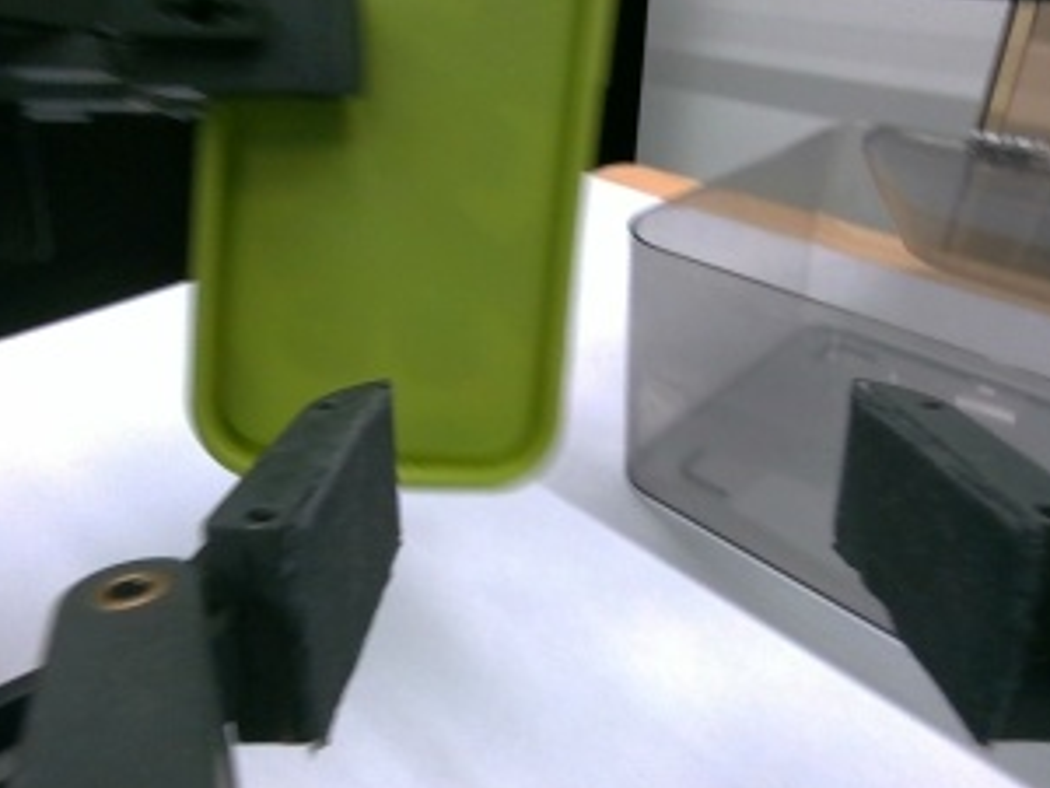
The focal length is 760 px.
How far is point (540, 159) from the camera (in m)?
0.156
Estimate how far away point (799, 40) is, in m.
1.408
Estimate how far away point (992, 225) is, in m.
0.310
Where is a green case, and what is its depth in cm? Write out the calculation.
Position in the image: (383, 222)
Edge pixels: (198, 204), (572, 228)
Span in pixels = sqrt((572 - 198)^2 + (228 - 204)^2) = 375 px
True span ≈ 7.5 cm
Distance = focal length * true span / span in pixels = 760 * 7.5 / 375 = 15.2 cm
